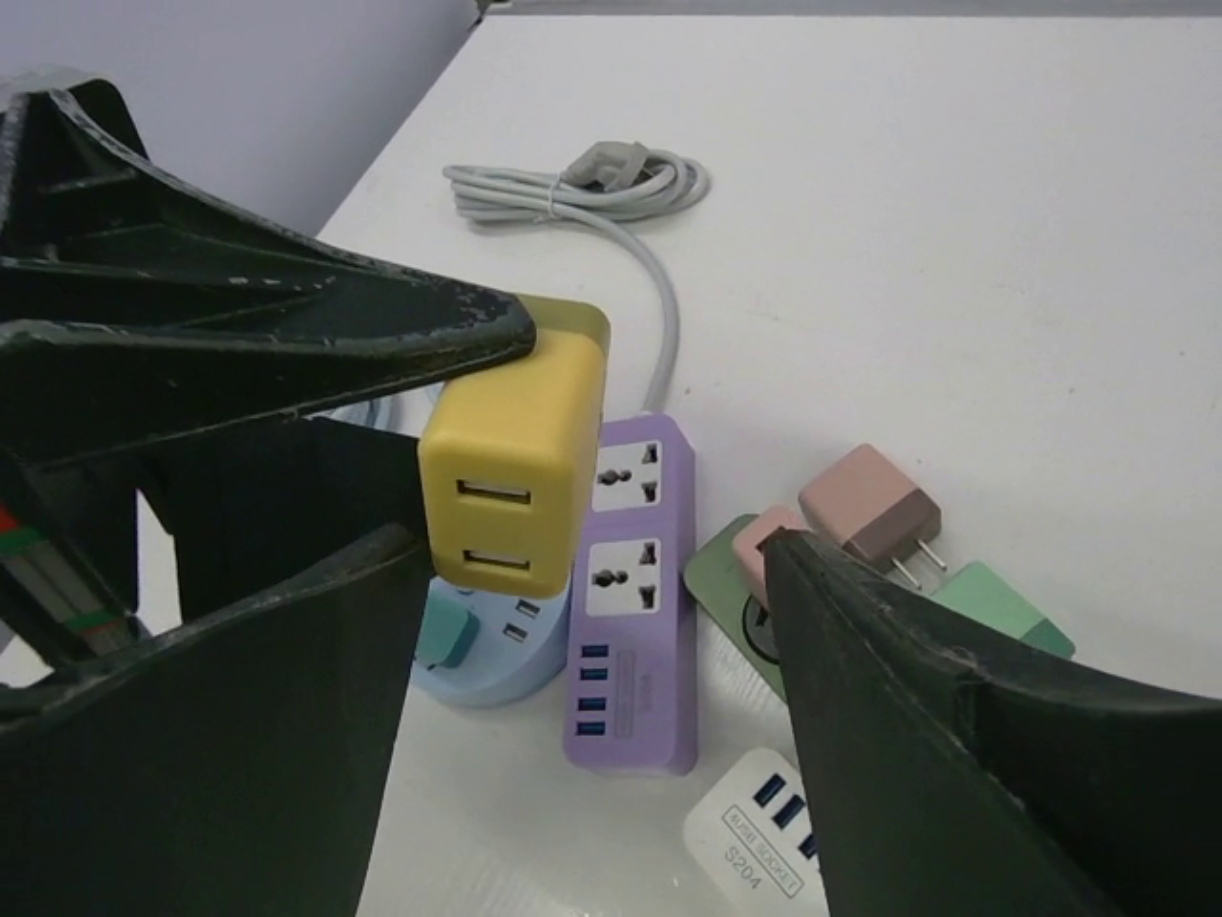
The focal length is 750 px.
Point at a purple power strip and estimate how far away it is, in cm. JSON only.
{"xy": [631, 721], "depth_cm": 29.7}
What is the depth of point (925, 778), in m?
0.076
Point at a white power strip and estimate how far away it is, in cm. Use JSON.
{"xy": [749, 835], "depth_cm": 26.3}
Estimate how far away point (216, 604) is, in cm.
14.7
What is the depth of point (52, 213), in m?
0.137
